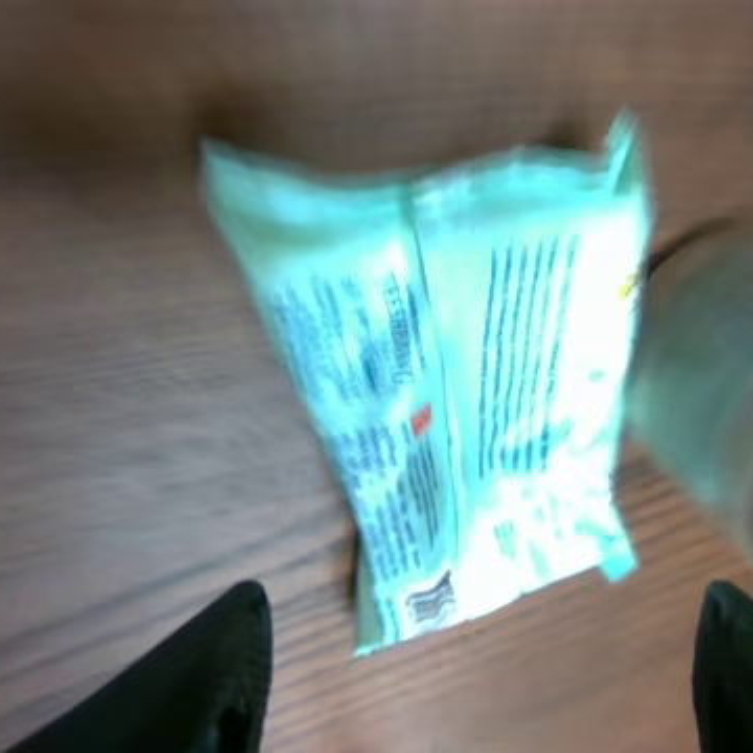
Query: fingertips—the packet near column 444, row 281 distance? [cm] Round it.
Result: roughly 6cm
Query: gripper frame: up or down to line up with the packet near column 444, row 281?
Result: up
